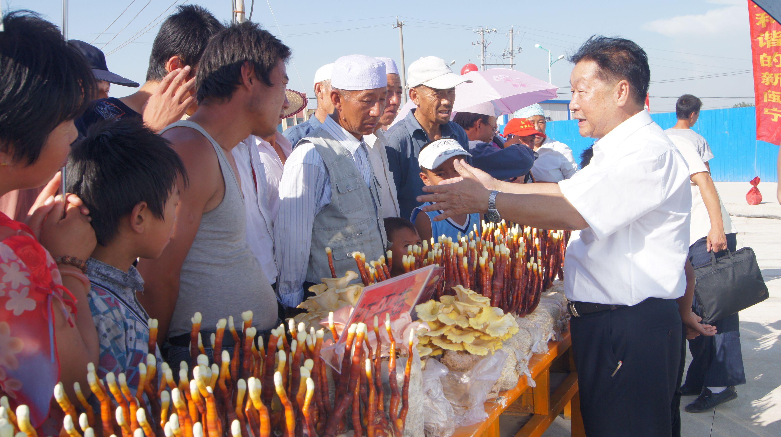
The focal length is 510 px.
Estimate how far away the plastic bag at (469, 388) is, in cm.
144.5
